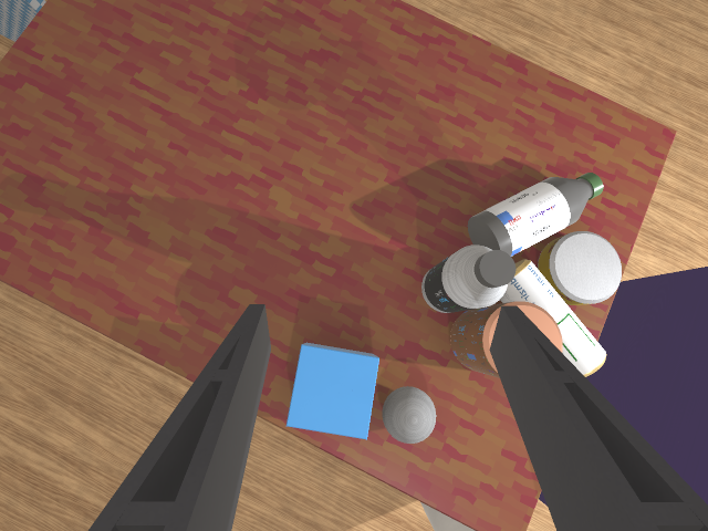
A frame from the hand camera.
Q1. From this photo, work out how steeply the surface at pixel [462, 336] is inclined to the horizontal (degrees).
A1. Approximately 90 deg

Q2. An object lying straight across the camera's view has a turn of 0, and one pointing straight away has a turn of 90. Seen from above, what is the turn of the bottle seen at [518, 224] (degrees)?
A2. Approximately 27 deg

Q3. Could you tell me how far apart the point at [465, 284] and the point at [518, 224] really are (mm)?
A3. Approximately 126 millimetres

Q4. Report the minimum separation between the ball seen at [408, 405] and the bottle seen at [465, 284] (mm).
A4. Approximately 90 millimetres

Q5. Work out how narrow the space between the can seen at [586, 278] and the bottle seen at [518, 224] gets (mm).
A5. Approximately 7 millimetres

